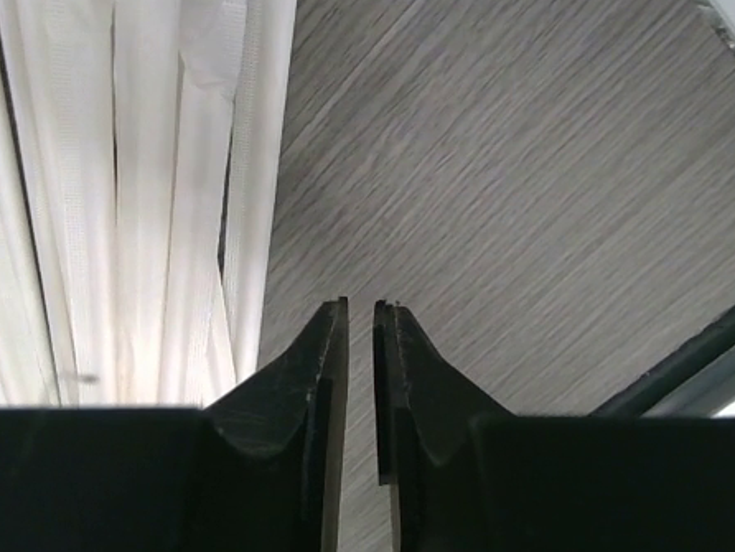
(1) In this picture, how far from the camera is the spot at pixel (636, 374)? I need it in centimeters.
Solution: roughly 23.6 cm
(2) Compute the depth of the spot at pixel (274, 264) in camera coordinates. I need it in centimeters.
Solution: roughly 19.1 cm
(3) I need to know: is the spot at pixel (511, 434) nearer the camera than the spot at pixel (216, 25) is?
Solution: yes
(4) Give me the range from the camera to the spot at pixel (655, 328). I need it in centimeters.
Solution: roughly 22.3 cm
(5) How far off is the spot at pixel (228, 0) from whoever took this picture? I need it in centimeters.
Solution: roughly 14.0 cm
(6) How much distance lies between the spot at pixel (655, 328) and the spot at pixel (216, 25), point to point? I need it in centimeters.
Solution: roughly 17.4 cm
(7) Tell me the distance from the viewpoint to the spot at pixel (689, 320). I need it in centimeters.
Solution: roughly 22.2 cm
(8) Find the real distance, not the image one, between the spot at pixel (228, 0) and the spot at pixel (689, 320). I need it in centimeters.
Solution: roughly 18.2 cm
